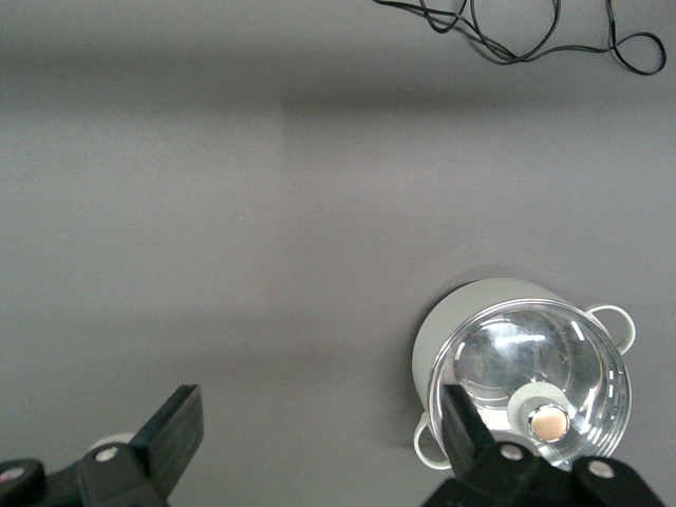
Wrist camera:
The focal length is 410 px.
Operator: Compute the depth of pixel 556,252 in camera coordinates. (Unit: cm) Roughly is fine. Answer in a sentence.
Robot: Relative to the camera, pixel 556,252 sits at a depth of 59 cm.
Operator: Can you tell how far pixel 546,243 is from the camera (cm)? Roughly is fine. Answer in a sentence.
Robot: Looking through the camera, pixel 546,243 is about 59 cm away.
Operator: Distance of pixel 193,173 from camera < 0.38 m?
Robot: no
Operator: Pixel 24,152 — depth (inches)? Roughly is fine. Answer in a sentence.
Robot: Looking through the camera, pixel 24,152 is about 23 in away.
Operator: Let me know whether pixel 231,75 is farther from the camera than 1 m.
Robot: no
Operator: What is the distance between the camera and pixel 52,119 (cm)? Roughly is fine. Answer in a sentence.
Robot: Measured from the camera, pixel 52,119 is 59 cm away.
